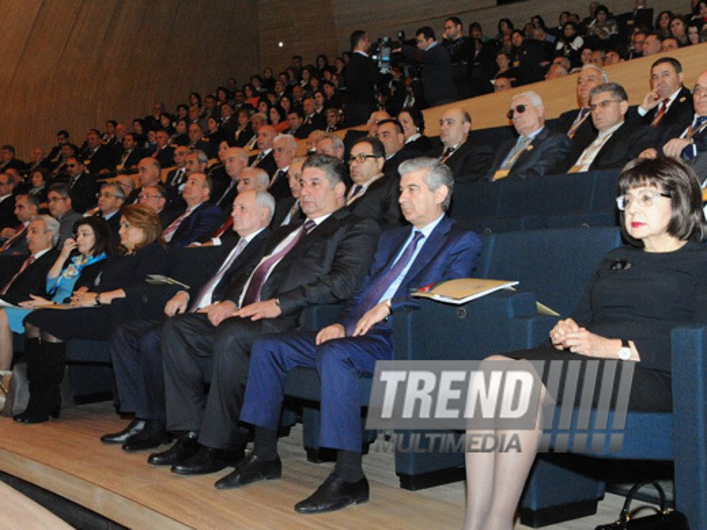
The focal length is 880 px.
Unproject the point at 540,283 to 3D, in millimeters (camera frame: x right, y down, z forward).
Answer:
(522, 51, 2472)

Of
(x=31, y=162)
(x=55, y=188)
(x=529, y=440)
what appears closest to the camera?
(x=529, y=440)

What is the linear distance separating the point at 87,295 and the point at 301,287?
3.94 feet

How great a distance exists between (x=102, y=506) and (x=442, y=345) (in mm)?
1045

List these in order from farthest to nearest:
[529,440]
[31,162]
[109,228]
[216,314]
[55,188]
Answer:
1. [31,162]
2. [55,188]
3. [109,228]
4. [216,314]
5. [529,440]

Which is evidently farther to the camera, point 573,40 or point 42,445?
point 573,40

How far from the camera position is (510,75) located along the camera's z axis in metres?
6.99

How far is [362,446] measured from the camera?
2493 millimetres

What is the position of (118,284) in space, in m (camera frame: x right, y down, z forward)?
(-0.98, 0.08, 3.61)

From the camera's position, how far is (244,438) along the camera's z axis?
8.69 ft

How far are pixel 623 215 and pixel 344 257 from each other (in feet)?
3.32

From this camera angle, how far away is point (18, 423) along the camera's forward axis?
3.53 meters

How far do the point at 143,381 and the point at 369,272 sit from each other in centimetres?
91

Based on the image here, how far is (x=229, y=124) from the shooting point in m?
9.22

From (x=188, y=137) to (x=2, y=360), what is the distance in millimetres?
5875

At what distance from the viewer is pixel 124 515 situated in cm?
232

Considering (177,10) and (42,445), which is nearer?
(42,445)

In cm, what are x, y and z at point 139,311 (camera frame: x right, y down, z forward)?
(-85, 19, 344)

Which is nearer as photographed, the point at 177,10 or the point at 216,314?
the point at 216,314

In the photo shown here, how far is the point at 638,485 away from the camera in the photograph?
1.51 m

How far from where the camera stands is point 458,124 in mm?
4891

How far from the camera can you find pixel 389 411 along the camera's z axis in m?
2.27

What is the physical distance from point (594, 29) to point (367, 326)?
20.8ft
